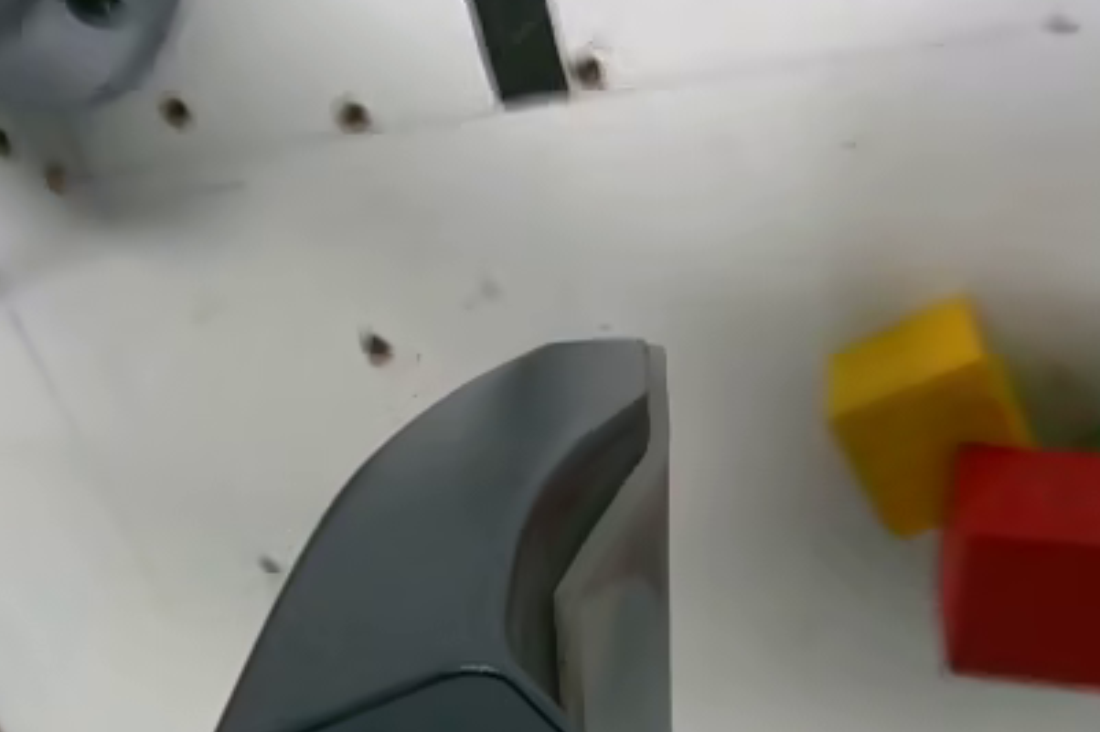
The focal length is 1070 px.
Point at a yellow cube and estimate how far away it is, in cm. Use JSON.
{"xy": [920, 390], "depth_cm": 25.6}
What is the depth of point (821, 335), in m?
0.284
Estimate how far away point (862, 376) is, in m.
0.271
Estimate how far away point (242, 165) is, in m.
0.290
